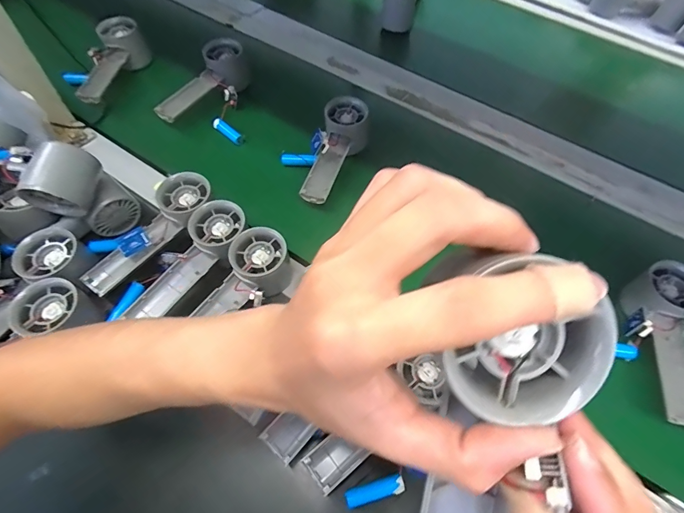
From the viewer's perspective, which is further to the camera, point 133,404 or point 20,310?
point 20,310

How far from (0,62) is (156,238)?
1.272 feet

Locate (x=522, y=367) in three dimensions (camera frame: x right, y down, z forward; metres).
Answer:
(0.065, 0.040, 0.133)

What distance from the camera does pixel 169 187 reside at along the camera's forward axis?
0.433 m

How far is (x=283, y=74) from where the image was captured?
616 millimetres

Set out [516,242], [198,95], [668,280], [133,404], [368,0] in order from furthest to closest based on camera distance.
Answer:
[368,0] > [198,95] > [668,280] > [133,404] > [516,242]

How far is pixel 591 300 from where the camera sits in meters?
0.110

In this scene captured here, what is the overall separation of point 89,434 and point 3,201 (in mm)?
252

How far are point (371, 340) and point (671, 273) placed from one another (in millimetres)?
433

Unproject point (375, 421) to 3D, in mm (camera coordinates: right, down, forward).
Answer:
(13, 61, 140)

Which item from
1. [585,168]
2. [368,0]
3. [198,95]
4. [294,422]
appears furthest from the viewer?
[368,0]

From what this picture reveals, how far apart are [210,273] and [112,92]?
349mm

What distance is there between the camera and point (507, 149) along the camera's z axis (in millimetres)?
531

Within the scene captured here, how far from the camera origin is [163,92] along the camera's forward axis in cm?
55.2

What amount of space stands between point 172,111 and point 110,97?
0.096m

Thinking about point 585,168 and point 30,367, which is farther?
point 585,168

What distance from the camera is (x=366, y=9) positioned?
94.1cm

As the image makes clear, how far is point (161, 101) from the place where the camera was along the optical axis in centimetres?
55.1

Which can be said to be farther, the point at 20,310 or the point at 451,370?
the point at 20,310

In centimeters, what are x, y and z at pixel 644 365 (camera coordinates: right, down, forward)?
(30.6, 11.0, 36.8)

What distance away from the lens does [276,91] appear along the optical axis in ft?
2.093

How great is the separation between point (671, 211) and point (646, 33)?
0.420 m

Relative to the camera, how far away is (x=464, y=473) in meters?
0.124
